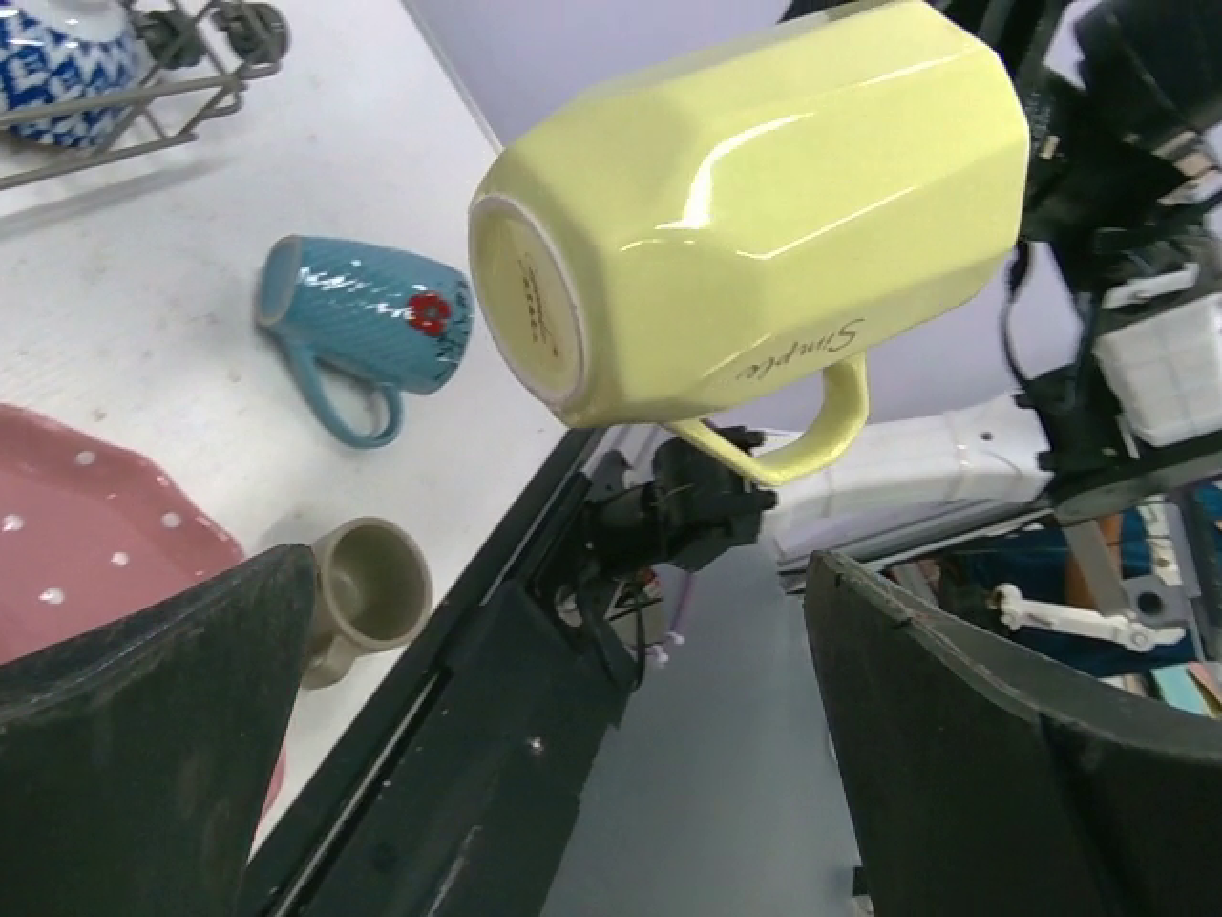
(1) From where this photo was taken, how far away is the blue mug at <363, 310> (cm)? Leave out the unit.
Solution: 45.0
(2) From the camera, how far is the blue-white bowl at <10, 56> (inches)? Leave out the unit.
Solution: 13.6
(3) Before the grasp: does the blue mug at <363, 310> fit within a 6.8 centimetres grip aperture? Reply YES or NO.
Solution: NO
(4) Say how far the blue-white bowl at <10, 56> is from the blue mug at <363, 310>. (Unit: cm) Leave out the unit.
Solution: 18.4
